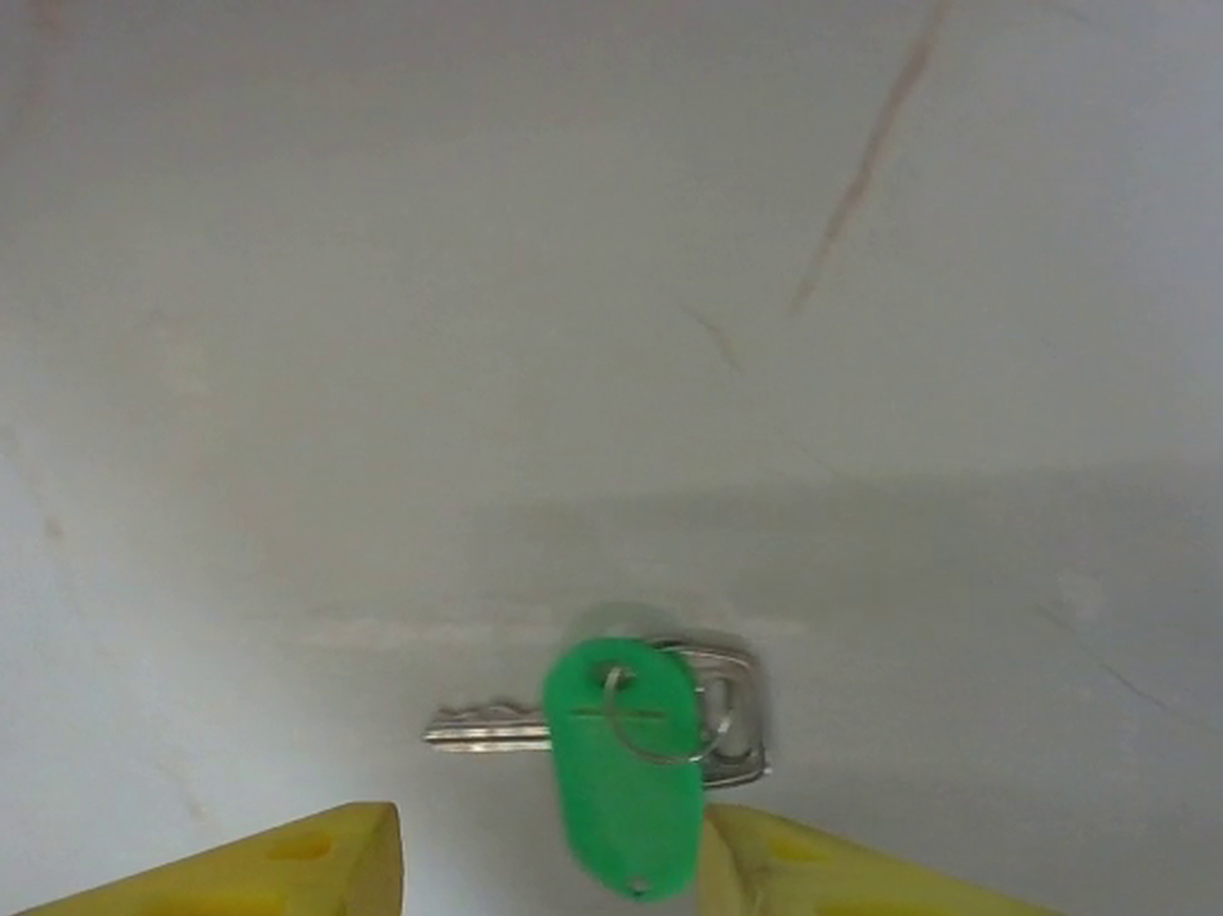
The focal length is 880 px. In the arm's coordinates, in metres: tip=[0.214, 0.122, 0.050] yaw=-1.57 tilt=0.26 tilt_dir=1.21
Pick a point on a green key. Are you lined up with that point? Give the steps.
Green key: pixel (621, 768)
Where the gripper would land: (607, 687)
Gap right in the image: about 0.002 m
Gap up in the image: about -0.014 m
Image right, in the arm's axes = (cos(yaw), sin(yaw)) = (cos(-1.57), sin(-1.57)) = (0.001, -1.000)
Image up, in the arm's axes = (-sin(yaw), cos(yaw)) = (1.000, 0.001)
Move = gap right * image right + gap up * image up = 0.002 * (0.001, -1.000) + (-0.014) * (1.000, 0.001) = (-0.014, -0.002) m
Goal = tip + move = (0.214, 0.122) + (-0.014, -0.002) = (0.200, 0.120) m
Length of the move = sqrt((-0.014)^2 + (-0.002)^2) = 0.014 m
Lined up (within 0.02 m)? 0.014 < 0.02, so yes
